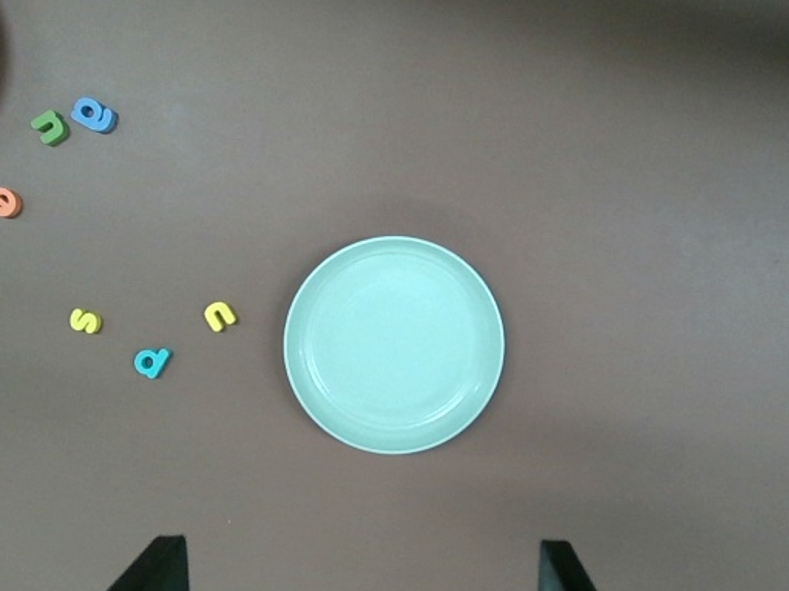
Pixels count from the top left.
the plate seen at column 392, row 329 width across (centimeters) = 19.9
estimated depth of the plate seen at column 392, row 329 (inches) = 22.0
